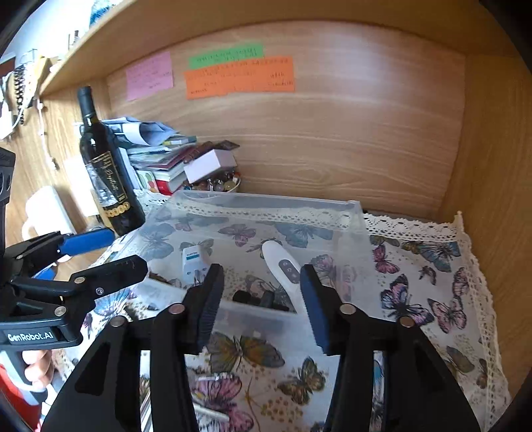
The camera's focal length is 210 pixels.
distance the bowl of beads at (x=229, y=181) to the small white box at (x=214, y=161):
4.7 cm
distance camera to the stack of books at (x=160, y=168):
31.2 cm
